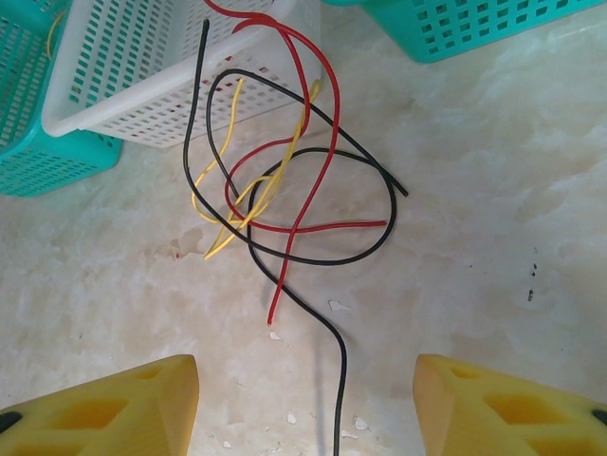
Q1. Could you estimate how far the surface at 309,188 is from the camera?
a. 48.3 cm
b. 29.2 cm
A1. b

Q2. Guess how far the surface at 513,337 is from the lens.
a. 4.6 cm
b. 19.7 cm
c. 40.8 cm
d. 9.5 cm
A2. b

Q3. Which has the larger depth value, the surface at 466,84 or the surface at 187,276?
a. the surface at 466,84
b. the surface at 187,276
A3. b

